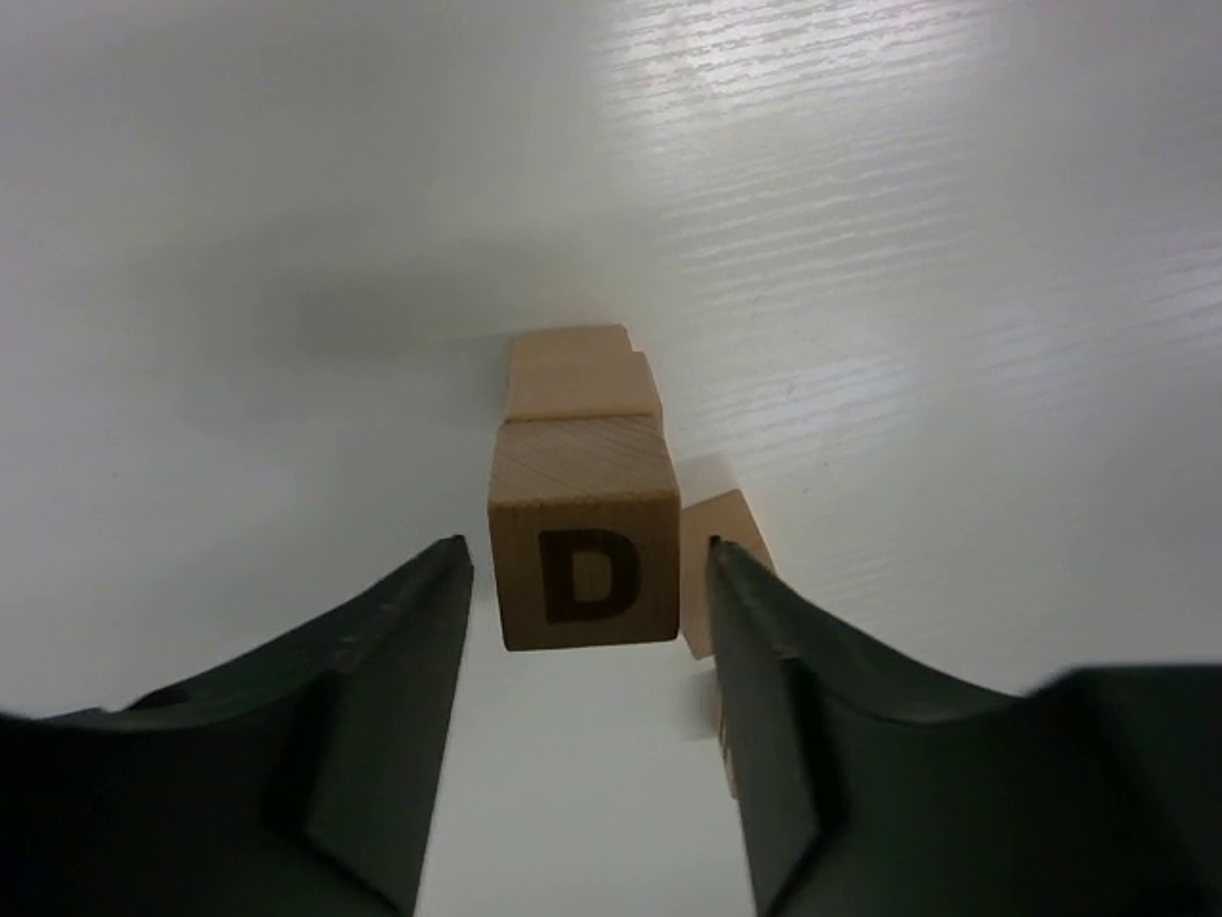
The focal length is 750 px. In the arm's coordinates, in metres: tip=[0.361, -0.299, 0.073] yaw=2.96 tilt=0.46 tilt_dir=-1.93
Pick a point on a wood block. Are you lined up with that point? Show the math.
Wood block: pixel (583, 495)
Where the gripper would land: (584, 552)
Error right in the picture: about -0.001 m
Error up in the picture: about 0.027 m
Picture right, in the arm's axes = (cos(yaw), sin(yaw)) = (cos(2.96), sin(2.96)) = (-0.984, 0.181)
Picture up, in the arm's axes = (-sin(yaw), cos(yaw)) = (-0.181, -0.984)
Move = error right * picture right + error up * picture up = -0.001 * (-0.984, 0.181) + 0.027 * (-0.181, -0.984) = (-0.004, -0.027) m
New position = tip + move = (0.361, -0.299) + (-0.004, -0.027) = (0.357, -0.326) m
Distance to move = sqrt((-0.004)^2 + (-0.027)^2) = 0.027 m
Lined up (within 0.02 m)? 0.027 >= 0.02, so no
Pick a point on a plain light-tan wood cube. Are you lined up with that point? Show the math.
Plain light-tan wood cube: pixel (600, 386)
Where the gripper would land: (584, 552)
Error right in the picture: about 0.005 m
Error up in the picture: about 0.030 m
Picture right, in the arm's axes = (cos(yaw), sin(yaw)) = (cos(2.96), sin(2.96)) = (-0.984, 0.181)
Picture up, in the arm's axes = (-sin(yaw), cos(yaw)) = (-0.181, -0.984)
Move = error right * picture right + error up * picture up = 0.005 * (-0.984, 0.181) + 0.030 * (-0.181, -0.984) = (-0.010, -0.029) m
New position = tip + move = (0.361, -0.299) + (-0.010, -0.029) = (0.351, -0.328) m
Distance to move = sqrt((-0.010)^2 + (-0.029)^2) = 0.031 m
Lined up (within 0.02 m)? 0.031 >= 0.02, so no
